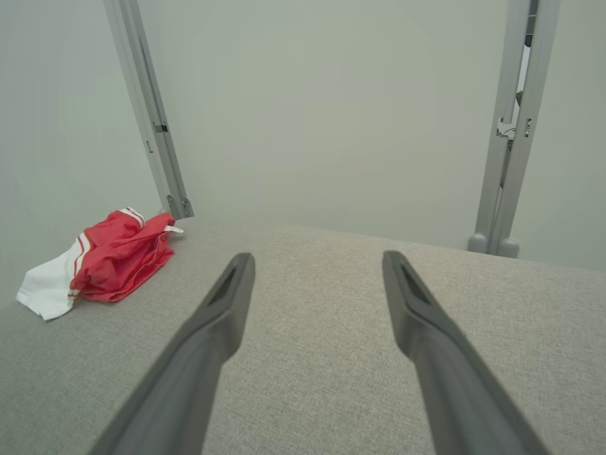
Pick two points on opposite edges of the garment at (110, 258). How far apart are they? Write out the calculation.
Real size ≈ 23.7 cm
Opposite edges: (36, 313), (170, 215)
Apparent size = √((170 − 36)² + (313 − 215)²) = 166 px
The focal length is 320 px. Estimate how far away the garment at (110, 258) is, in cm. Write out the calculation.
Depth = focal length × real size ÷ apparent size = 320 × 23.7 ÷ 166 = 45.7 cm
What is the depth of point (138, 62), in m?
0.957
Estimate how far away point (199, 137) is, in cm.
105.1
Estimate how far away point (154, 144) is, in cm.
105.4
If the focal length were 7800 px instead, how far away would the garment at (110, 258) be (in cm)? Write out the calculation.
Depth = focal length × real size ÷ apparent size = 7800 × 23.7 ÷ 166 = 1113.6 cm
